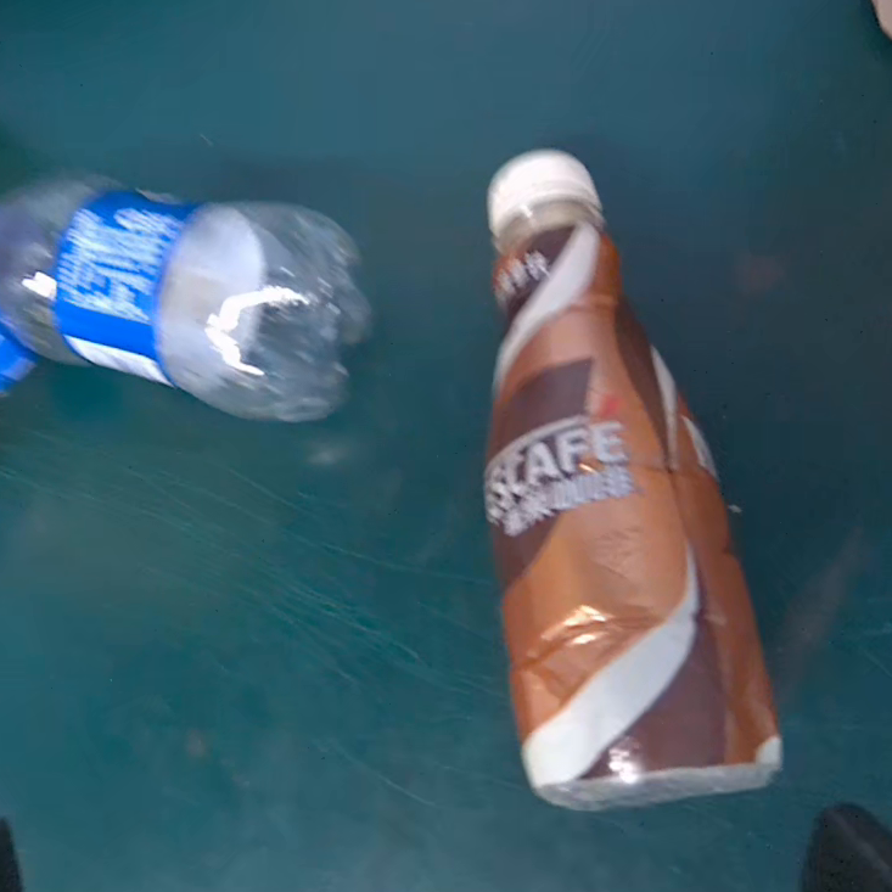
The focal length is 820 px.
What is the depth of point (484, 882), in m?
0.22
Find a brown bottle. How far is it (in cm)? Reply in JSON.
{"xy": [632, 624], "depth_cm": 17.4}
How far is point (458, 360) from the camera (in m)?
0.27
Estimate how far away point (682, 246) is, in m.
0.26
